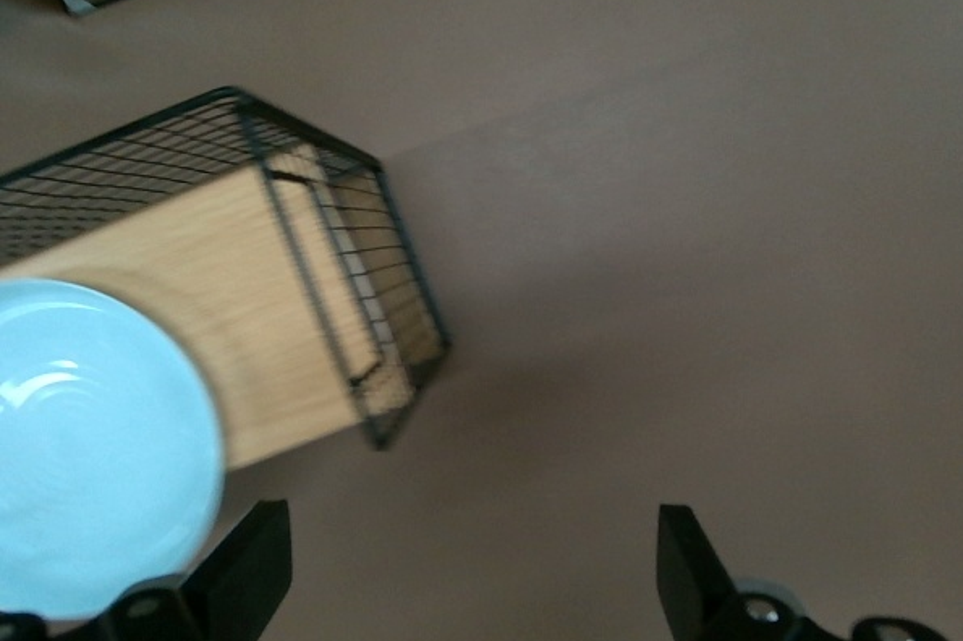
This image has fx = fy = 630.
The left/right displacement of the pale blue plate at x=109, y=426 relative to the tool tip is 0.21 metres left.
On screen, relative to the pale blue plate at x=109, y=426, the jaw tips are lower.
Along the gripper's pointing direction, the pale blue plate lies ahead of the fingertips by 0.18 metres.
